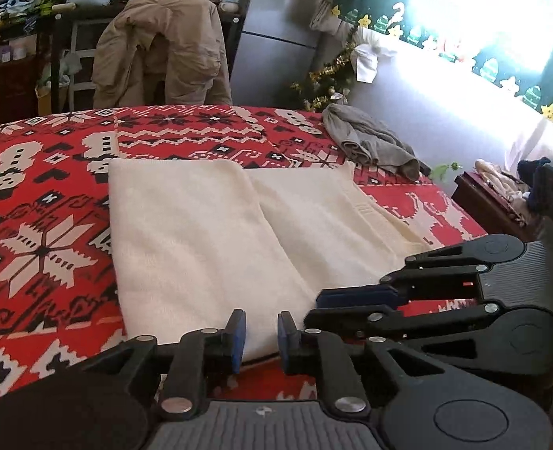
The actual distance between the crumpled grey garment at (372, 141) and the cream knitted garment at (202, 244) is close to 42.5 cm.
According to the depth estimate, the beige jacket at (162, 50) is 88.7 cm from the camera.
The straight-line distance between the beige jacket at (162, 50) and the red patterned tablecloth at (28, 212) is 95.0 cm.
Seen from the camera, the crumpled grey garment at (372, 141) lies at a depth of 51.4 cm.
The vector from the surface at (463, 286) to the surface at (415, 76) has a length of 134.0 cm.
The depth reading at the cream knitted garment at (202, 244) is 19.9 cm.
